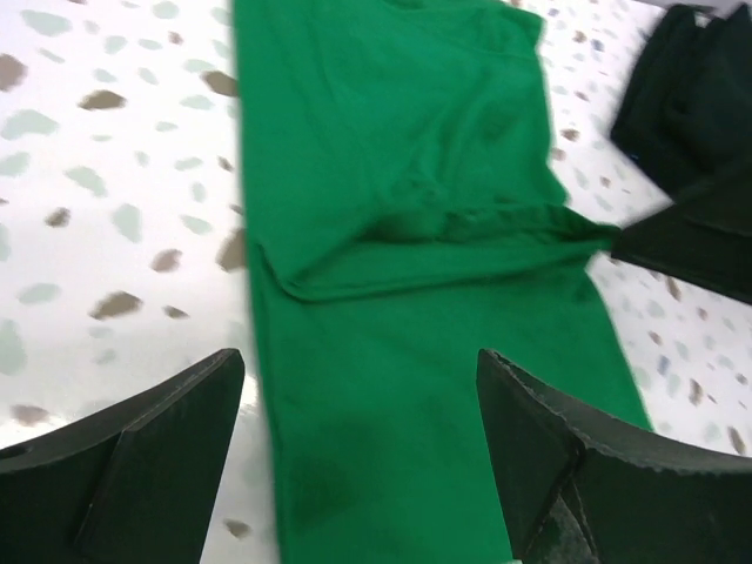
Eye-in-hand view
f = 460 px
For the fingers to line up with the green cloth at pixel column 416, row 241, the hand should shift 2.7 cm right.
Depth-wise, along the approach, the green cloth lies in front of the fingers by 10.7 cm.
